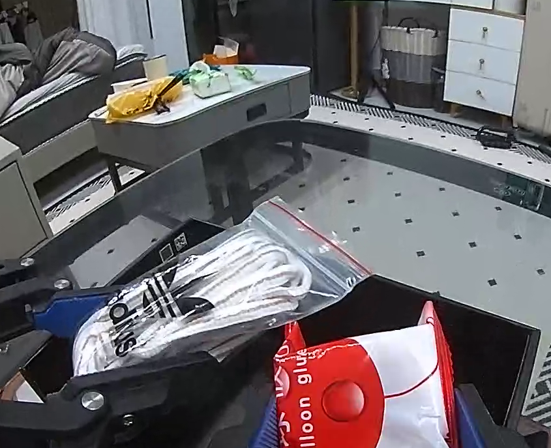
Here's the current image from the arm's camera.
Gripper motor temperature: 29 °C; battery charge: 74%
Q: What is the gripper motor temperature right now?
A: The gripper motor temperature is 29 °C.
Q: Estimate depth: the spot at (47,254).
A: About 38.2 cm.
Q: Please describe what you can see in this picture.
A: A robot gripper holds a see-through bag with a bundled white cord near a black container and a red and white packet, with a table of packets, a white drawer unit and a dotted floor in the room behind.
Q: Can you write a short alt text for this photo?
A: A black gripper holds a clear zip bag of white cord over a black container with a red and white packet in it.
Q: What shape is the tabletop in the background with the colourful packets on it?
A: It is roughly rectangular, longer than it is wide.
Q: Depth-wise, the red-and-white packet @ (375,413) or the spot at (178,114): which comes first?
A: The red-and-white packet @ (375,413).
